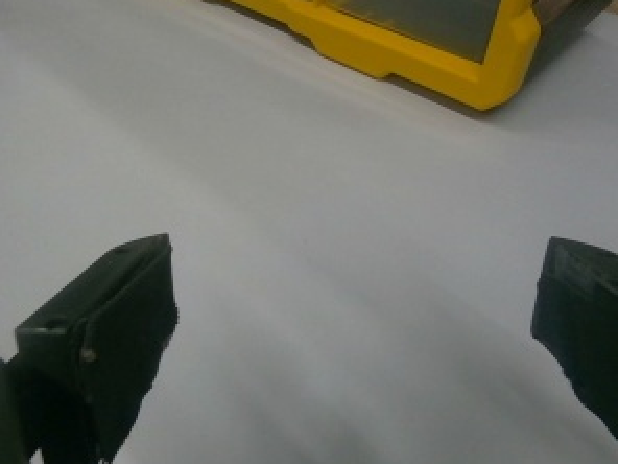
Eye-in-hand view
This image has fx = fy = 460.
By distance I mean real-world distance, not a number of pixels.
Between the spot at (157, 216) and the spot at (176, 243), the distance is twenty millimetres.
The distance of the spot at (527, 400) from the spot at (391, 348) is about forty-seven millimetres.
The estimated depth of the spot at (165, 49) from the camera is three hundred eight millimetres.
The spot at (378, 70) lies at roughly two hundred seventy millimetres from the camera.
The distance between the lens and the spot at (19, 90) is two hundred eighty millimetres.
The spot at (527, 400) is at a depth of one hundred forty-nine millimetres.
Comparing the spot at (157, 216) with the spot at (391, 348), the object at greater depth is the spot at (157, 216).
In this image, the depth of the spot at (176, 243) is roughly one hundred ninety-seven millimetres.
